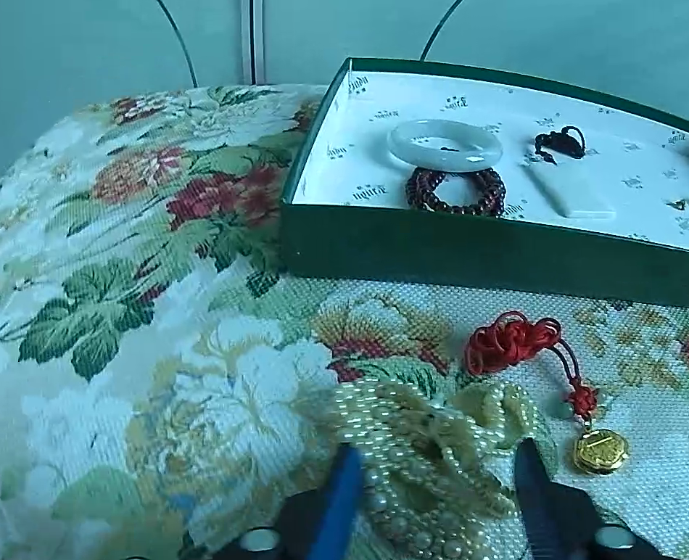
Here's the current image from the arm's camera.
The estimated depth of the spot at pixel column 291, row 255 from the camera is 6.9 inches.
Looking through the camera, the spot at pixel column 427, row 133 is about 11.0 inches away.
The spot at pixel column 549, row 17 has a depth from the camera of 12.6 inches.
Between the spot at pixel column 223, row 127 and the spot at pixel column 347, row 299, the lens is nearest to the spot at pixel column 347, row 299.
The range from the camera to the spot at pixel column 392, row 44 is 14.6 inches.
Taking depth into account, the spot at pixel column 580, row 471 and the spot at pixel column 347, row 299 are 4.2 inches apart.
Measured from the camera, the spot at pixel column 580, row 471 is 4.6 inches away.
